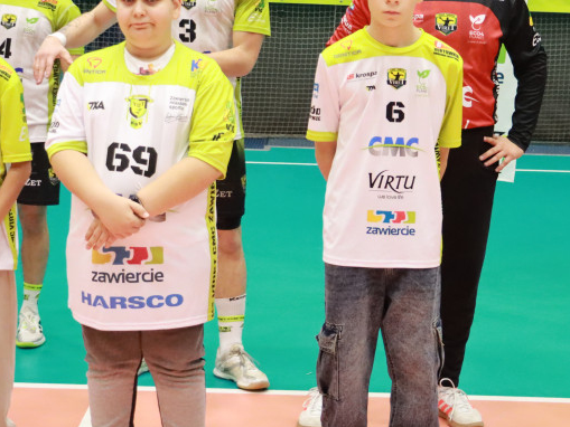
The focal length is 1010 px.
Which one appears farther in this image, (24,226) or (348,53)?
(24,226)

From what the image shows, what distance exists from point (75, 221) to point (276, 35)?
726cm

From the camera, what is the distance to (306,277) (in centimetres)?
638

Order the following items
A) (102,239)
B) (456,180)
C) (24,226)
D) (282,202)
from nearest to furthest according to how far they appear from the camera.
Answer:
(102,239)
(456,180)
(24,226)
(282,202)

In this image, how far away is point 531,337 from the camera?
215 inches

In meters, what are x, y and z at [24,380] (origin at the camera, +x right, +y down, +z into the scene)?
(-1.21, 0.77, 4.75)

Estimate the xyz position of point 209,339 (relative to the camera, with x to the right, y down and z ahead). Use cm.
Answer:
(-40, 67, 539)

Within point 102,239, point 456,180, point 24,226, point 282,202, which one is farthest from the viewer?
point 282,202

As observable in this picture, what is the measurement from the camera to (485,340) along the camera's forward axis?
17.7 ft

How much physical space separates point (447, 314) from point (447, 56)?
1.27m

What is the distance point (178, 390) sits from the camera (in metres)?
3.40

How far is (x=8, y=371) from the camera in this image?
12.0ft

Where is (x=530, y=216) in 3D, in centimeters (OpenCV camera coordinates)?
(193, 2, 789)

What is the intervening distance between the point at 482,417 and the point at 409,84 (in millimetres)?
1742

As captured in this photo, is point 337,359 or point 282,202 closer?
point 337,359

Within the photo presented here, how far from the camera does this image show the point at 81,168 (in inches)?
125

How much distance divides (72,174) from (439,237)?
4.01 feet

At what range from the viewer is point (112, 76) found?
328 cm

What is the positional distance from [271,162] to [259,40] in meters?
4.88

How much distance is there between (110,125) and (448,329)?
180 cm

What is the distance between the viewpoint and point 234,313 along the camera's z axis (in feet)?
15.8

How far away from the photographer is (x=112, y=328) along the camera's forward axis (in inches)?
127

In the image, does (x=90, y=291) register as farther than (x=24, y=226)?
No
